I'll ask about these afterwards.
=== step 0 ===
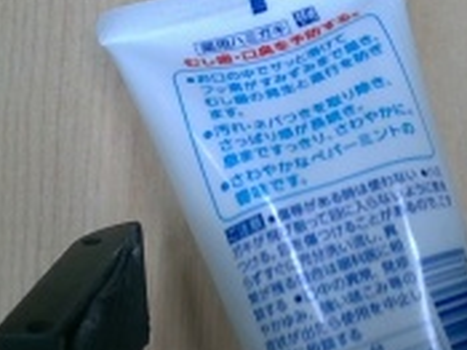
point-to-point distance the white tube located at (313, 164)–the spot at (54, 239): 6 cm
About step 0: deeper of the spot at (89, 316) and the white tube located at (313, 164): the white tube located at (313, 164)
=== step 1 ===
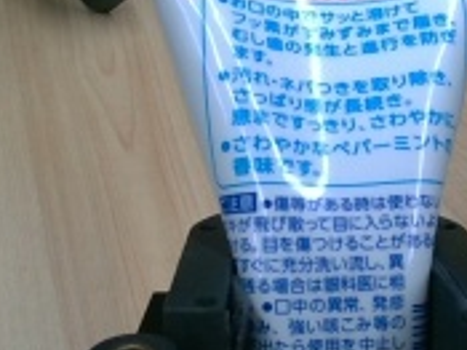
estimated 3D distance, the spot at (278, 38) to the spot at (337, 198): 2 cm
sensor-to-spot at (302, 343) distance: 8 cm
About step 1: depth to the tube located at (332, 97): 8 cm
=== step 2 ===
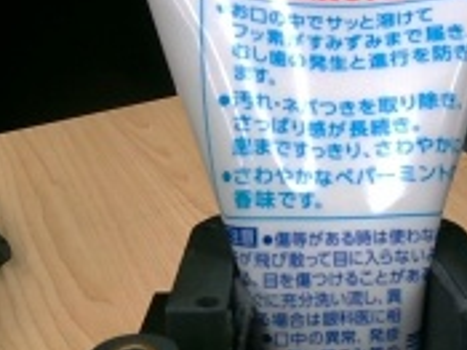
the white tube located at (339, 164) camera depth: 8 cm
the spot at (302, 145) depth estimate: 8 cm
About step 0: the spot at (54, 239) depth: 12 cm
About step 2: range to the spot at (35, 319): 36 cm
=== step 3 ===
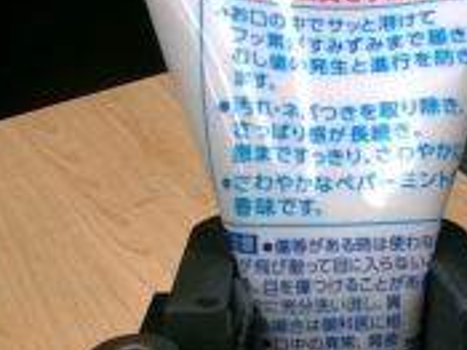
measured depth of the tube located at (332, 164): 8 cm
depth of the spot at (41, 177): 45 cm
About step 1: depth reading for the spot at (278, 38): 8 cm
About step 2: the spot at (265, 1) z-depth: 8 cm
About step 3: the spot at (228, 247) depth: 9 cm
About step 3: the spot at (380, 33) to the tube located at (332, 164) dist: 2 cm
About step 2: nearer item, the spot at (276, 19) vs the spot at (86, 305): the spot at (276, 19)
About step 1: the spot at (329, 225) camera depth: 8 cm
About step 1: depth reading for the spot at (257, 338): 8 cm
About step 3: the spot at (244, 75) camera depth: 8 cm
